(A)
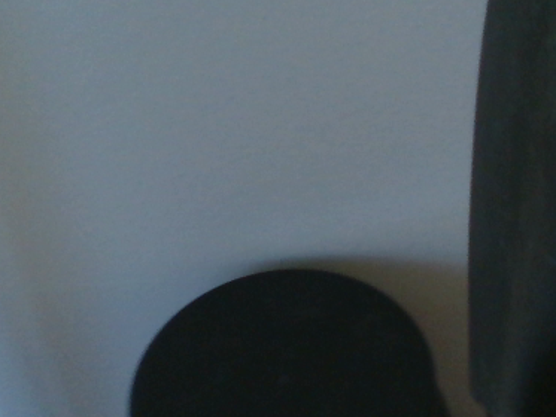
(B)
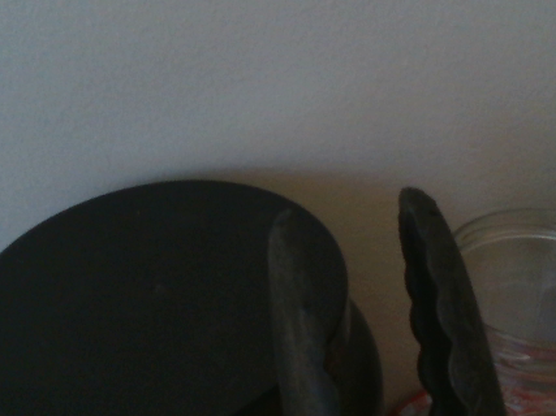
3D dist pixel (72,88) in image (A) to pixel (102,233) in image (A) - 69 millimeters
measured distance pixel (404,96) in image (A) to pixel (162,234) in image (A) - 112 millimeters
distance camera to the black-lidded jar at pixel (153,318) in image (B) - 221 millimeters
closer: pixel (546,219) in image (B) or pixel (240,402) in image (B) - pixel (240,402) in image (B)
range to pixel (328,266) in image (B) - 228 millimeters
